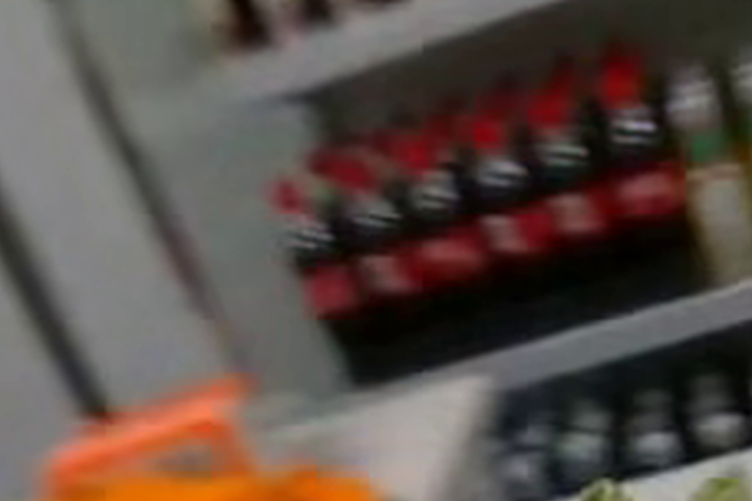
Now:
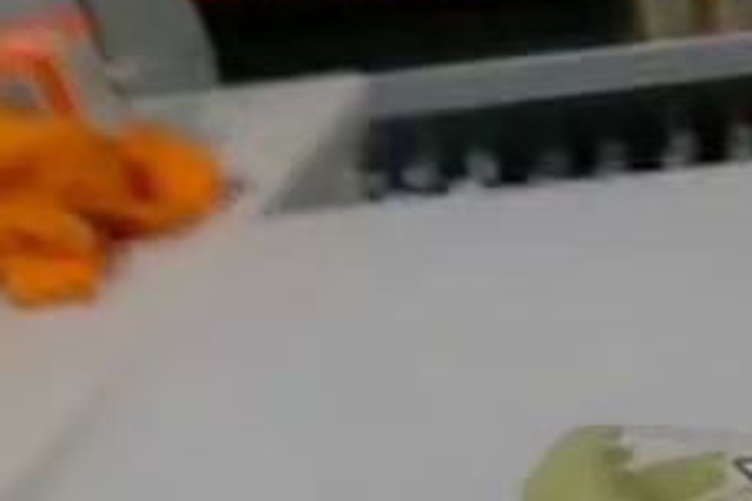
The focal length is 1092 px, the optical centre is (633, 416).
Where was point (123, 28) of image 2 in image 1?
[261, 348]
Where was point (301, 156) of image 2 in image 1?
[440, 468]
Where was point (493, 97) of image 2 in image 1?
[594, 358]
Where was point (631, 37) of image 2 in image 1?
[711, 285]
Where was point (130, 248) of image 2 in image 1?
out of view
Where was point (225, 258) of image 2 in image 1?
out of view
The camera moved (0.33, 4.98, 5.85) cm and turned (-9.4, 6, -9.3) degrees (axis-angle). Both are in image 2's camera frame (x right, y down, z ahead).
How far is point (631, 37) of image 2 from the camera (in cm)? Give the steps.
Same point in image 1: (711, 285)
Lens distortion: small
Corrected for the turn = (711, 285) rotated by (9.4, -6, 9.3) degrees = (633, 105)
Disparity in y = 105 - 37 = 68 px
Pixels from centre = 105 - 416 = -311 px
Depth = (focal length × move down - pixels from centre × move ahead) / disparity = (1092 × 4.98 - (-311) × 5.85) / 68 = (5438.16 - (-1819.35)) / 68 = 7257.51 / 68 = 106.7 cm
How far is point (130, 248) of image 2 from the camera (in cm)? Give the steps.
Same point in image 1: out of view, so can't triangulate
Depth ≈ 60.3 cm
